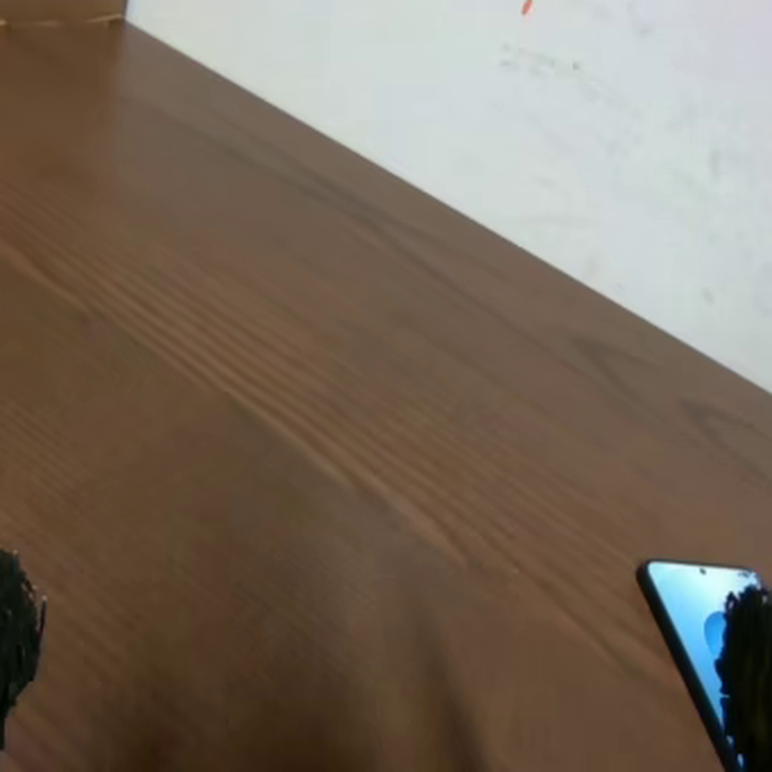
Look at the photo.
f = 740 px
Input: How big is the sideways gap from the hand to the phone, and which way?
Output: right 14.8 cm
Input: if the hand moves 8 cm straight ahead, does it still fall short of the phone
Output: yep
